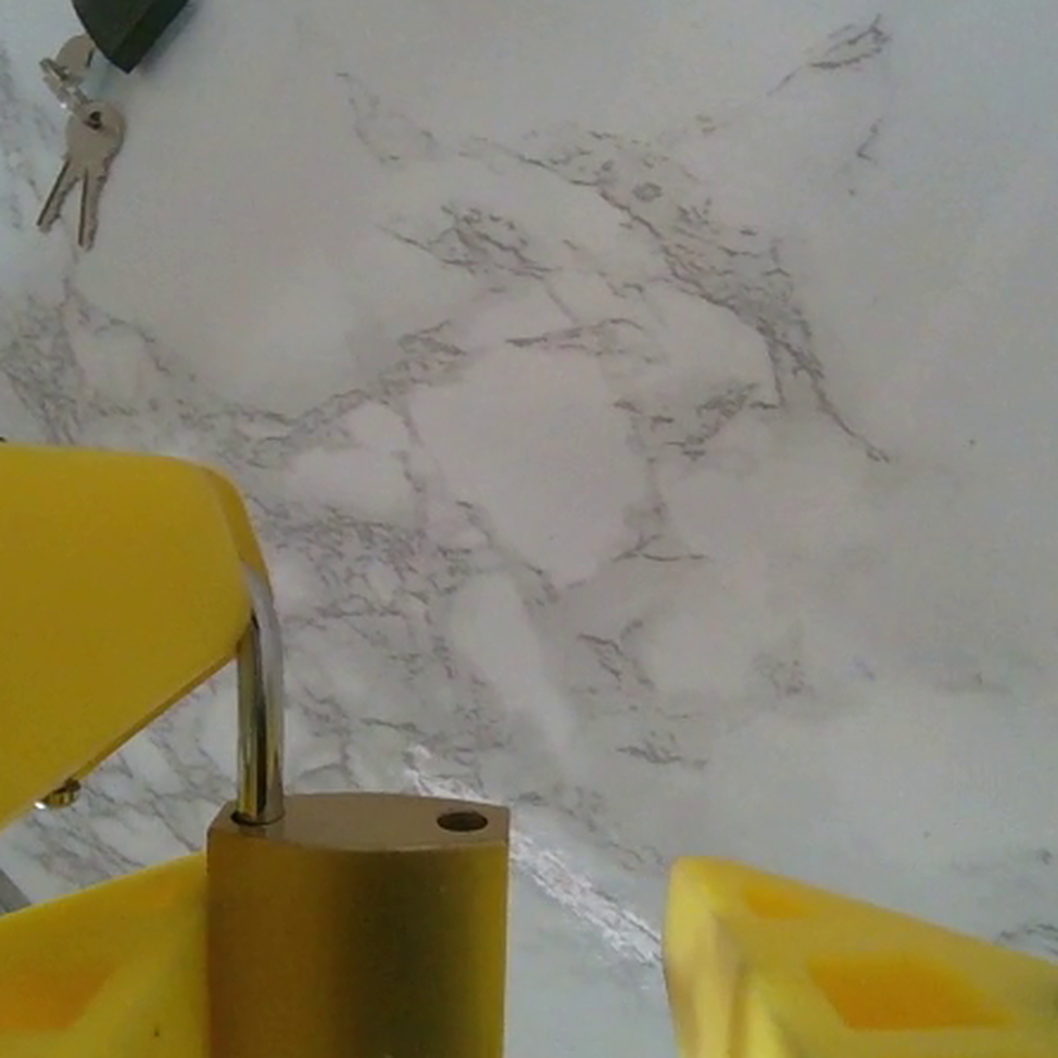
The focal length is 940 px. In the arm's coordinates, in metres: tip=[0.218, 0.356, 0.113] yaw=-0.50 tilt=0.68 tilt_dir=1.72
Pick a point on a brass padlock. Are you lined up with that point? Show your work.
Brass padlock: pixel (355, 930)
Going straight down, the gripper lands at: (464, 901)
Error right in the image ~ -0.003 m
Error up in the image ~ 0.001 m
Image right, in the arm's axes = (cos(yaw), sin(yaw)) = (cos(-0.50), sin(-0.50)) = (0.878, -0.479)
Image up, in the arm's axes = (-sin(yaw), cos(yaw)) = (0.479, 0.878)
Move = error right * image right + error up * image up = -0.003 * (0.878, -0.479) + 0.001 * (0.479, 0.878) = (-0.002, 0.002) m
New position = tip + move = (0.218, 0.356) + (-0.002, 0.002) = (0.216, 0.358) m
Length of the move = sqrt((-0.002)**2 + 0.002**2) = 0.003 m
Lined up (within 0.02 m)? 0.003 < 0.02, so yes
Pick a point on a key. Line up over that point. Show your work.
Key: pixel (96, 129)
Going straight down, the gripper lands at: (464, 901)
Error right in the image ~ -0.159 m
Error up in the image ~ 0.166 m
Image right, in the arm's axes = (cos(yaw), sin(yaw)) = (cos(-0.50), sin(-0.50)) = (0.878, -0.479)
Image up, in the arm's axes = (-sin(yaw), cos(yaw)) = (0.479, 0.878)
Move = error right * image right + error up * image up = -0.159 * (0.878, -0.479) + 0.166 * (0.479, 0.878) = (-0.060, 0.222) m
New position = tip + move = (0.218, 0.356) + (-0.060, 0.222) = (0.158, 0.578) m
Length of the move = sqrt((-0.060)**2 + 0.222**2) = 0.230 m
Already lined up (within 0.02 m)? 0.230 >= 0.02, so no
